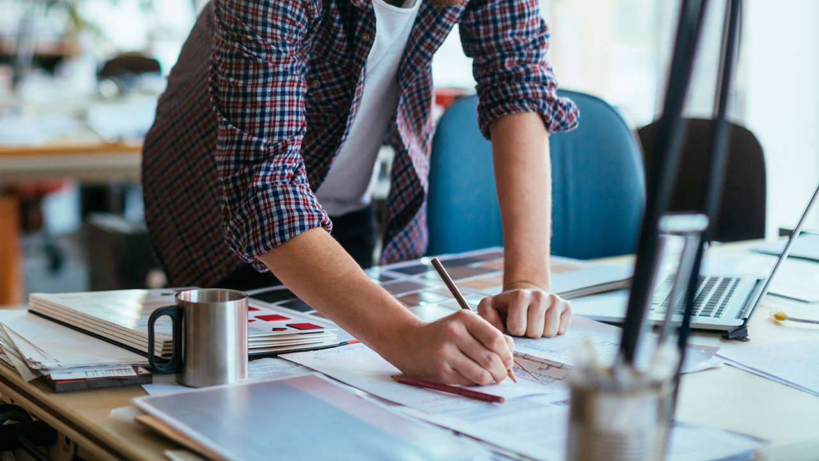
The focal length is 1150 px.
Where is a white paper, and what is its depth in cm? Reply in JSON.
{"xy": [382, 385], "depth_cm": 112.0}
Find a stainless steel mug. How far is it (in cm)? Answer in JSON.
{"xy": [205, 337], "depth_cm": 109.5}
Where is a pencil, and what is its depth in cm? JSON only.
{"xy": [461, 299], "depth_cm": 125.2}
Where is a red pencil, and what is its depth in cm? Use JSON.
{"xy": [449, 388], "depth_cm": 110.4}
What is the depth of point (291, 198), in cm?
122.6
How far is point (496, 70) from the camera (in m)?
1.552
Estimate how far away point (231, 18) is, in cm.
126.1
